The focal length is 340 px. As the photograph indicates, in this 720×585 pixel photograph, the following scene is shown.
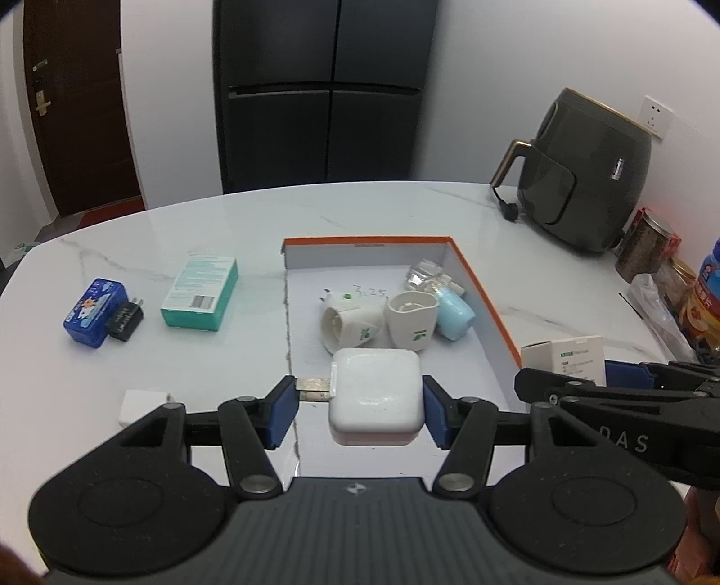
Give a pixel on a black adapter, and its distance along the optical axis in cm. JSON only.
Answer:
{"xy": [128, 317], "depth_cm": 33.3}

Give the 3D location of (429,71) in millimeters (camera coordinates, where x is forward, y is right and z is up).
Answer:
(1197, 307, 1049)

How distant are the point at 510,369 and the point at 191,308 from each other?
1.158 ft

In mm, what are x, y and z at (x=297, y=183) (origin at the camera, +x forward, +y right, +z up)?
(1383, -271, 546)

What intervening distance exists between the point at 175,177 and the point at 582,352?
140.9cm

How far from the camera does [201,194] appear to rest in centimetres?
123.1

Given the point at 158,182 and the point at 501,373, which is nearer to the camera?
the point at 501,373

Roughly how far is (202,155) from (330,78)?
0.58 meters

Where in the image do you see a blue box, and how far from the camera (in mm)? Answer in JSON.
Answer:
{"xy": [92, 312], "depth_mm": 315}

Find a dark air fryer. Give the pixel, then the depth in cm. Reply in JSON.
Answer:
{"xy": [585, 179], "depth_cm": 47.7}

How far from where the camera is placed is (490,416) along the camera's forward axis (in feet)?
0.30

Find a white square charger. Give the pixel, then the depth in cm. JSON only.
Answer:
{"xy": [375, 407], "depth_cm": 12.9}

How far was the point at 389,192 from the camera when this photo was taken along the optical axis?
0.63 metres

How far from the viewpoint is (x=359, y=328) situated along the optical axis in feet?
1.09

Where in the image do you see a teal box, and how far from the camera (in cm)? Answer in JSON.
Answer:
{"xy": [200, 293], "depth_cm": 35.8}

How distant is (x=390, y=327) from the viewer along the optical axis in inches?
13.69

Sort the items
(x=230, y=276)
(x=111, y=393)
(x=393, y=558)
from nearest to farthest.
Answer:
1. (x=393, y=558)
2. (x=111, y=393)
3. (x=230, y=276)

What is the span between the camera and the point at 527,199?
60.6 cm

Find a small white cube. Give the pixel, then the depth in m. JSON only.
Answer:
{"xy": [144, 402], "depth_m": 0.261}

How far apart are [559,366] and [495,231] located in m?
0.48

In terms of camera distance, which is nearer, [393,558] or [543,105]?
[393,558]

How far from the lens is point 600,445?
6.3 cm

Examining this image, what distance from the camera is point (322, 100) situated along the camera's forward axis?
1135mm
